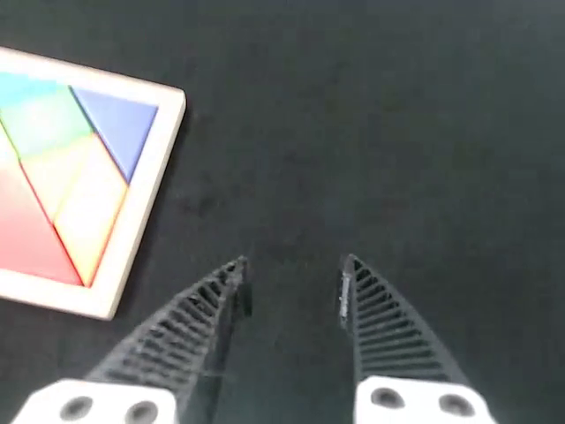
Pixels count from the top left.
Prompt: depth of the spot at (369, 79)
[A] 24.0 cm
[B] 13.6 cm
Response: A

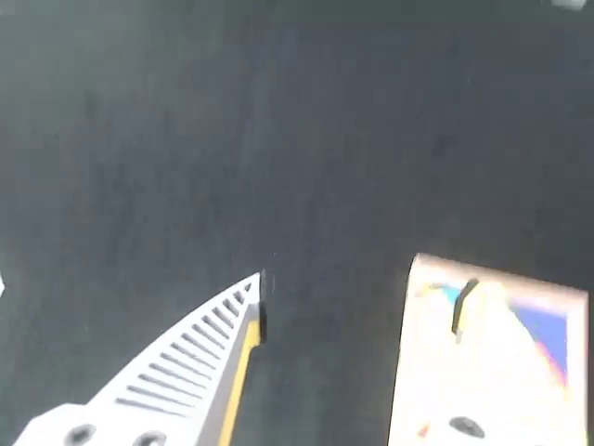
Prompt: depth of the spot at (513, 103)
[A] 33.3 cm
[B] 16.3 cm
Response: A

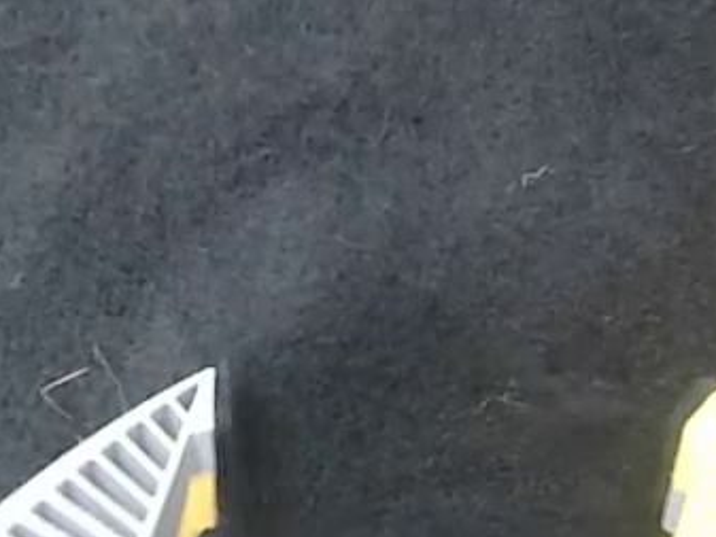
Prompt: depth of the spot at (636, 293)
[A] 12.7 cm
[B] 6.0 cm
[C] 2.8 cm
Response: A

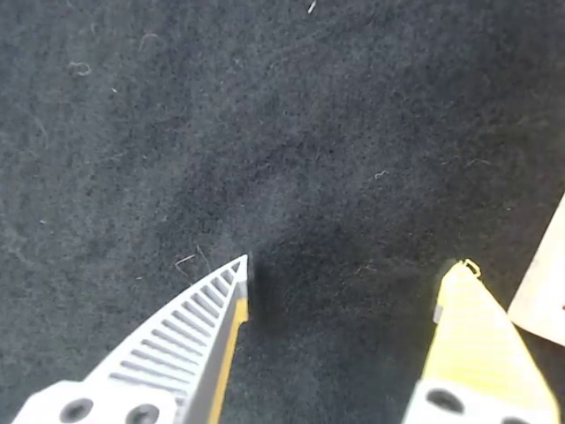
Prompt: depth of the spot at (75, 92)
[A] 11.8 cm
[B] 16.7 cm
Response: A

